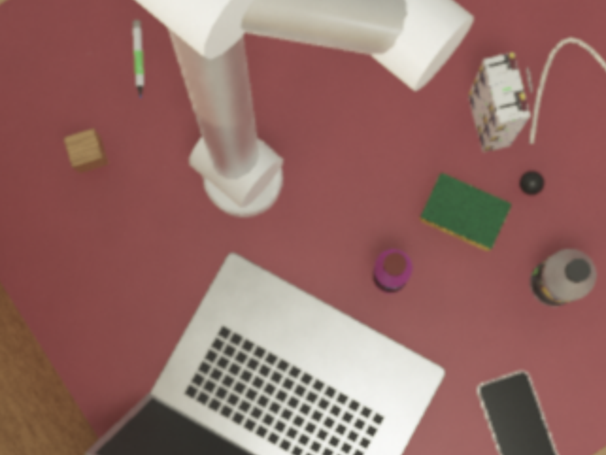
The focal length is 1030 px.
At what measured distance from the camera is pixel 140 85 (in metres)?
1.517

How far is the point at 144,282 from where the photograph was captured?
58.37 inches

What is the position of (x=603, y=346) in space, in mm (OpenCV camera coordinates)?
(419, 166, 1443)

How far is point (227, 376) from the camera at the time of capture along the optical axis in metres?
1.444

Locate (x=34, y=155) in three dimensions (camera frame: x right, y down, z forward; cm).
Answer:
(-39.3, -10.5, 151.8)

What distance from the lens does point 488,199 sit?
1.452 meters

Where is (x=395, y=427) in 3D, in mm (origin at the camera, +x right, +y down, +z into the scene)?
(129, 278, 1425)

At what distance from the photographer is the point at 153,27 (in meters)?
1.540

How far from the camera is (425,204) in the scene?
4.772 feet

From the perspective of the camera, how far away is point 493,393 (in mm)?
1431

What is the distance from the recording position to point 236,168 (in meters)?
1.297

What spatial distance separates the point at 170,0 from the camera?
0.818m

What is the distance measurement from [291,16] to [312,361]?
0.676m
